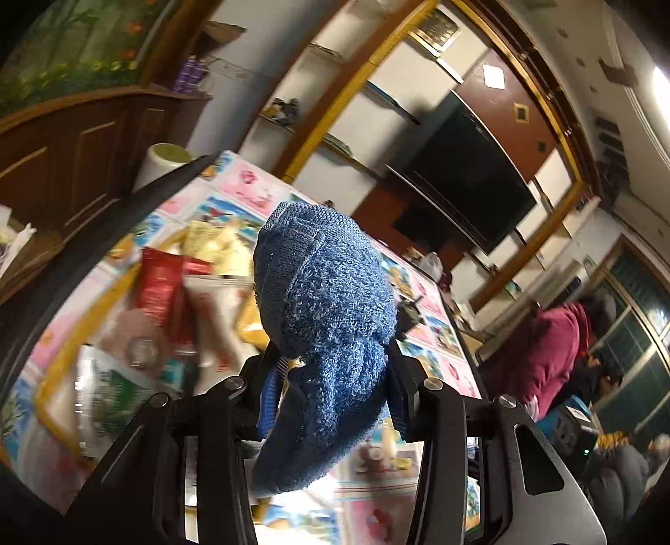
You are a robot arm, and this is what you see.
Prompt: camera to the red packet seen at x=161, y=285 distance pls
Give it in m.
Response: approx. 0.214 meters

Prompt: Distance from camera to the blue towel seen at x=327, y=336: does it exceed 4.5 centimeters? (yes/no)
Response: yes

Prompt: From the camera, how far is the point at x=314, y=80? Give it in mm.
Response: approx. 1228 millimeters

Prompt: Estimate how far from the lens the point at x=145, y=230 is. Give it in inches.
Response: approx. 11.7 inches

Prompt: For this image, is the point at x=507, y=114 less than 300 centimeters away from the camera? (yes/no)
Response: yes

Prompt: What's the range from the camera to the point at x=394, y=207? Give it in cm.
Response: approx. 177.4 centimeters

